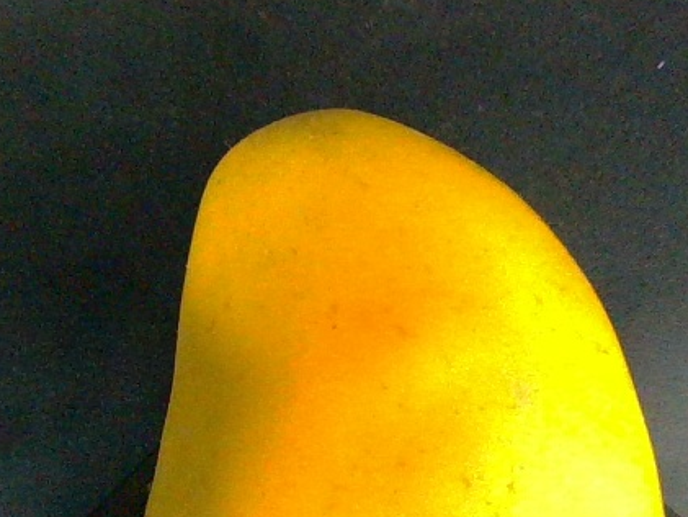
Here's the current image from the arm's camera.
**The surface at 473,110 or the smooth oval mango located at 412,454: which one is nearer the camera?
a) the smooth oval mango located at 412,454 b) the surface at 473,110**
a

